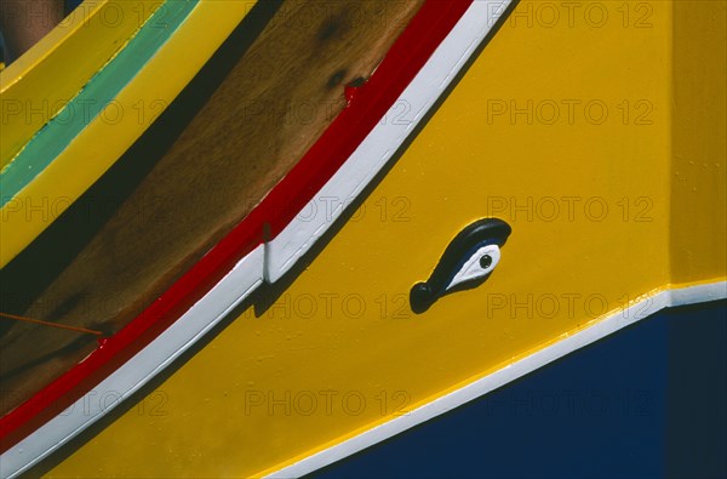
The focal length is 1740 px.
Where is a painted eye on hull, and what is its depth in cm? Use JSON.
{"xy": [463, 262], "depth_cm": 278.9}
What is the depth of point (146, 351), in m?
2.735
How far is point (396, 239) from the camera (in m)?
2.775
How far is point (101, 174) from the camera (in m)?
2.636
